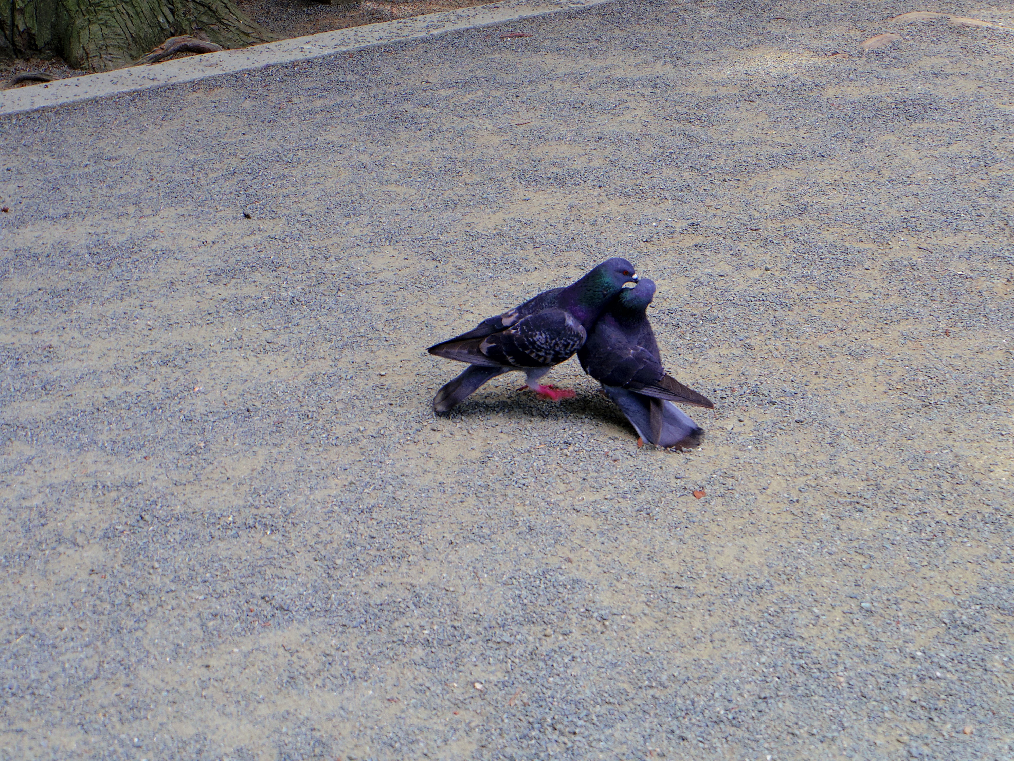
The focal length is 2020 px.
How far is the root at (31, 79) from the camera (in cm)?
422.7
